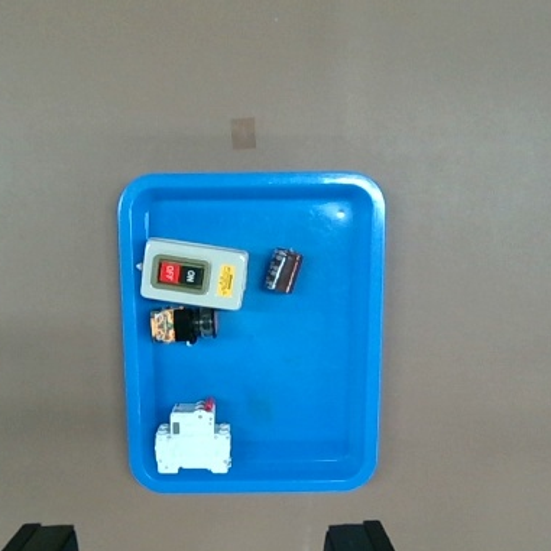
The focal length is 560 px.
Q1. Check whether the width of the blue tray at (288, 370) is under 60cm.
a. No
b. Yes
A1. b

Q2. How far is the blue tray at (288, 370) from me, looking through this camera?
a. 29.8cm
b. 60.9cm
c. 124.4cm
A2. b

